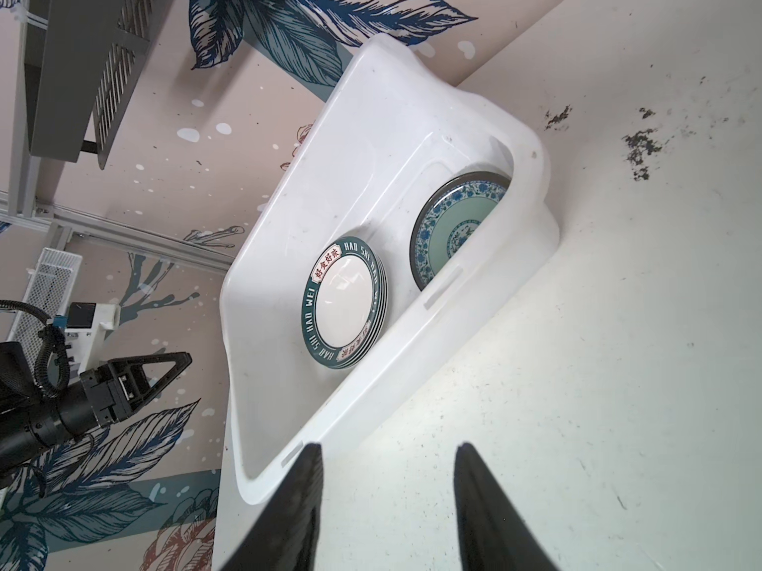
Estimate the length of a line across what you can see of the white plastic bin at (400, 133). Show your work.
True size ≈ 42.3 cm
Edges: (237, 484), (488, 102)
Size in pixels = √((488 - 237)² + (484 - 102)²) = 457 px
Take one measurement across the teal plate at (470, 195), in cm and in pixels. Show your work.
True size ≈ 13.7 cm
Edges: (410, 263), (489, 172)
Size in pixels = √((489 - 410)² + (263 - 172)²) = 121 px
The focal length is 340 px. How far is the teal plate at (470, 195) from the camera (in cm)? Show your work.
Depth = focal length × true size / size in pixels = 340 × 13.7 / 121 = 38.5 cm
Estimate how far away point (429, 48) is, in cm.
45.7
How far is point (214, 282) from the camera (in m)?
0.881
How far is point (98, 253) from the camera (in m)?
0.717
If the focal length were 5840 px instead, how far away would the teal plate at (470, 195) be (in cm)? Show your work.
Depth = focal length × true size / size in pixels = 5840 × 13.7 / 121 = 661.2 cm
